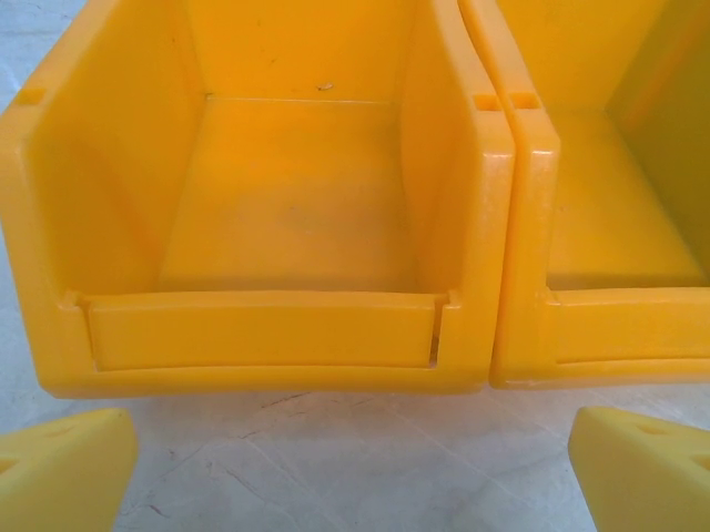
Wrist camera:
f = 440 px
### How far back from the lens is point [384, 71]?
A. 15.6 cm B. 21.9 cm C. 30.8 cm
B.

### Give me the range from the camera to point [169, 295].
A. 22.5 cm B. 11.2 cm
B.

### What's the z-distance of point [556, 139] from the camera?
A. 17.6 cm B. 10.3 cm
B.

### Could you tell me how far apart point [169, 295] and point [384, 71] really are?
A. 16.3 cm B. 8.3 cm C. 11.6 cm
A.

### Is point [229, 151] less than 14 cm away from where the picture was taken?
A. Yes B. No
B.

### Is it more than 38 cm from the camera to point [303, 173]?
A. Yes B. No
B.

